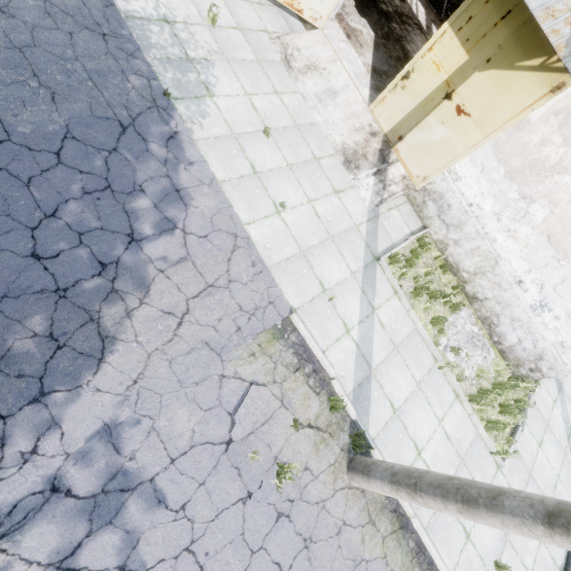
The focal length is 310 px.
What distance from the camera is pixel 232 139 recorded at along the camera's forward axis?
6.83 metres

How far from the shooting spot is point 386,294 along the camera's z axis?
7.70 m

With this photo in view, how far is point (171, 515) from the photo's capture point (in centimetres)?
424

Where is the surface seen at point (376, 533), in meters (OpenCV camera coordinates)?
(1.64, 4.45, 5.59)

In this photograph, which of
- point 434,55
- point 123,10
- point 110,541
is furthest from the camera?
point 434,55

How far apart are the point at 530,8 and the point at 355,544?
9.37 metres

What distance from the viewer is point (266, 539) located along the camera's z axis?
4.70m

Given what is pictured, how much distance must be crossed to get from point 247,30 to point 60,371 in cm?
913

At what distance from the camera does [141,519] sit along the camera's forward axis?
13.3 feet

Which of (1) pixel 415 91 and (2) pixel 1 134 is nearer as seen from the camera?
(2) pixel 1 134

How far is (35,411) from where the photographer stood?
3897mm

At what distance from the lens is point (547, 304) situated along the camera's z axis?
7915mm

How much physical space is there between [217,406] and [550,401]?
1089cm

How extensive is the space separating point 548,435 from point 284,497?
9.00 m

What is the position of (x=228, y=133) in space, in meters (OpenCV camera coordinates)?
(-1.25, -3.32, 6.82)

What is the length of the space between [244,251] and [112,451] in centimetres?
376

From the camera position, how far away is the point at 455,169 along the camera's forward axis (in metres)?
8.19

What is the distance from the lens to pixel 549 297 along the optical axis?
782 centimetres

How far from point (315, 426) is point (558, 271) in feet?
22.8

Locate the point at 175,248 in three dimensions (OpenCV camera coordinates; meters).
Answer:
(-1.91, -0.64, 5.43)

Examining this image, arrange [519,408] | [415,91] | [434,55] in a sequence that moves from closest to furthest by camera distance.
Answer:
[434,55]
[415,91]
[519,408]

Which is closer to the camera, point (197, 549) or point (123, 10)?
point (197, 549)

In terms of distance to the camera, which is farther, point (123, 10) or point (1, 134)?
point (123, 10)
